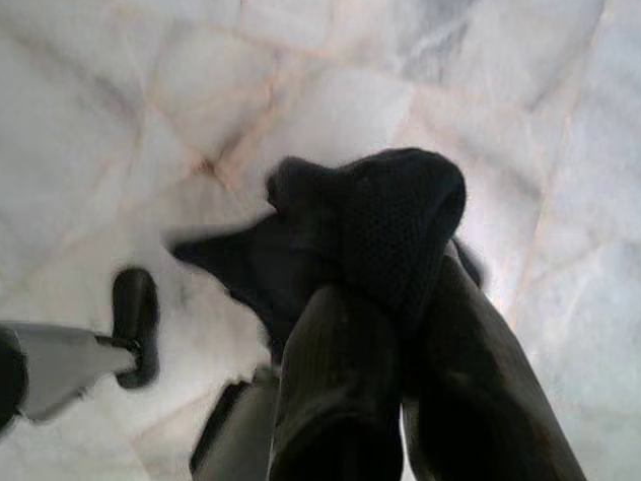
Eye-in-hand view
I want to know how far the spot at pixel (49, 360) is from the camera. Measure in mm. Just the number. 405
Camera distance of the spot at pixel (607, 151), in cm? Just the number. 66.4
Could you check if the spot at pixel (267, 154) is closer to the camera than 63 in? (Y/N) Y
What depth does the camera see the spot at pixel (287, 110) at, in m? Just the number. 0.644
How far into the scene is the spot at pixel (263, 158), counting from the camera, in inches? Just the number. 25.5
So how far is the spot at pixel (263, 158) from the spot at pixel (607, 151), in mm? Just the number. 563
